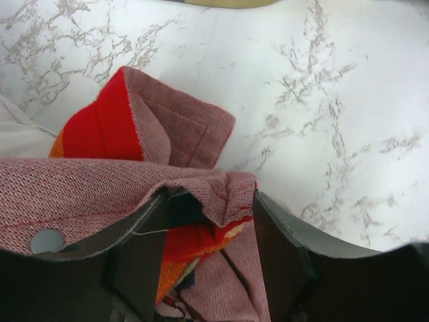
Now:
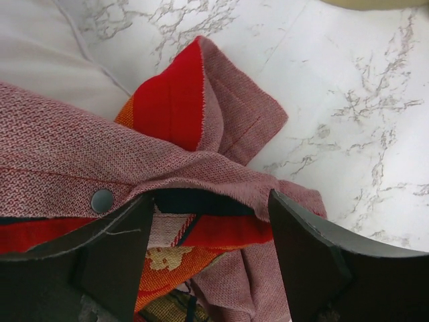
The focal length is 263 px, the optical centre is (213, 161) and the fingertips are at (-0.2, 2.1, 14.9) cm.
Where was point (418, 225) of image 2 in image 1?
[398, 181]
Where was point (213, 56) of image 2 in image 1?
[148, 85]
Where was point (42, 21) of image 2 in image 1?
out of view
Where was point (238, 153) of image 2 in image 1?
[198, 165]
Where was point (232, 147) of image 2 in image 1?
[190, 162]
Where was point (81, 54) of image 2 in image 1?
[15, 120]
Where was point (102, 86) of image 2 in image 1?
[35, 140]
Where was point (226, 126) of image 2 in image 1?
[179, 144]
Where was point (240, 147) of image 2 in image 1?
[197, 159]
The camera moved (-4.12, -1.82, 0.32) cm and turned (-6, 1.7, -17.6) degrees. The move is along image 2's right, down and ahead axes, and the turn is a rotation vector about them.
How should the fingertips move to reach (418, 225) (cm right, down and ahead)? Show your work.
In image 1: (398, 181)
Lens distortion: small
Corrected for the turn = (398, 181) rotated by (6, -1.7, 17.6) degrees = (374, 206)
Shift in x = 374 − 418 = -44 px
Pixels from centre = 374 − 213 = 161 px
Depth = (focal length × move right − pixels from centre × move ahead) / shift = (263 × (-4.12) − 161 × 0.32) / (-44) = (-1083.56 − 51.52) / (-44) = -1135.08 / (-44) = 25.8 cm
Right of the camera ≈ 20.5 cm
Down from the camera ≈ 6.3 cm
Offset = (right, down, depth) − fingertips = (20.5, 6.3, 25.8) − (-0.2, 2.1, 14.9) = (20.7, 4.2, 10.9) cm
Between the fingers? no
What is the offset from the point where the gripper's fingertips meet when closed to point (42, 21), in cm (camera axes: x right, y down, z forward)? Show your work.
In image 1: out of view, so can't triangulate
Estimated depth ≈ 14.3 cm
Right of the camera = (x − centre x) × depth / focal length = (42 − 213) × 14.3 / 263 = -9.3 cm
Down from the camera = (y − centre y) × depth / focal length = (21 − 161) × 14.3 / 263 = -7.6 cm
Offset = (right, down, depth) − fingertips = (-9.3, -7.6, 14.3) − (-0.2, 2.1, 14.9) = (-9.1, -9.7, -0.6) cm
Between the fingers? no
